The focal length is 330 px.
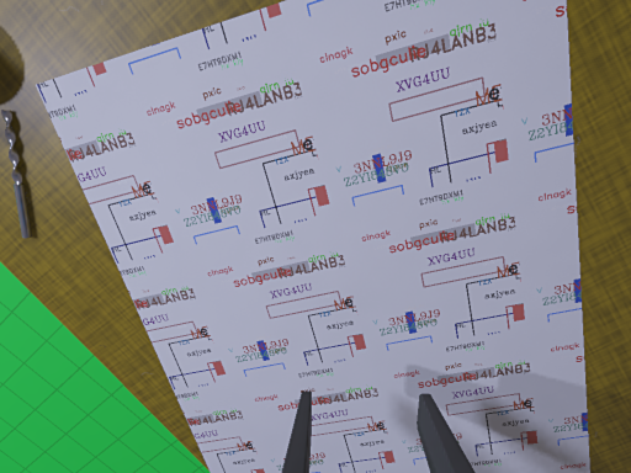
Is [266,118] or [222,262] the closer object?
[266,118]

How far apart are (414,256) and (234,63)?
112 mm

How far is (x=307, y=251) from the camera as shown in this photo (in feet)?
0.507

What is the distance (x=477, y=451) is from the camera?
0.594ft

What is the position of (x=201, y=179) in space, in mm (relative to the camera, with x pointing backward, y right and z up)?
(-148, -51, 26)

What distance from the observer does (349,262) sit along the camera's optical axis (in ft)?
0.507

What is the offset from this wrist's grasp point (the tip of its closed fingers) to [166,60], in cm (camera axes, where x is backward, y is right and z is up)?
(-0.6, -7.9, 13.8)

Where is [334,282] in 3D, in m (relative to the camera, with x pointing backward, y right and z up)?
(-0.158, 0.009, -0.022)

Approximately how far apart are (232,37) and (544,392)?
0.219 m

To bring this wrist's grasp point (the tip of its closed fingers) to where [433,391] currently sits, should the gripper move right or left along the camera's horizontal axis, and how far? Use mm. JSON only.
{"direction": "right", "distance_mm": 42}

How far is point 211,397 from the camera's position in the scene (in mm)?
182

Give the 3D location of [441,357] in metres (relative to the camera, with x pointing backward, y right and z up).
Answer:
(-0.166, 0.063, -0.061)

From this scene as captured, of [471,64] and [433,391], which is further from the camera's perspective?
[433,391]

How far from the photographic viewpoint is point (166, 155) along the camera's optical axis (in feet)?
0.479

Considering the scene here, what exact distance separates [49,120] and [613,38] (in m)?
0.228

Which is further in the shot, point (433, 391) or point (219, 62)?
point (433, 391)

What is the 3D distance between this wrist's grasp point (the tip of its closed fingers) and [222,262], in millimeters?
89

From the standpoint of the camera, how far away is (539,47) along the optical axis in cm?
12.5

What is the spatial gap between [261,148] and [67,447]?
0.218 m

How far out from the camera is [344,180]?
0.144 metres

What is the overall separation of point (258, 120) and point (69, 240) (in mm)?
110

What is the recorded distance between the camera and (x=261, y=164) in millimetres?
144

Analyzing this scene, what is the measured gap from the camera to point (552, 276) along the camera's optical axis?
150 mm

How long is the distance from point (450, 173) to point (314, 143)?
2.31 inches
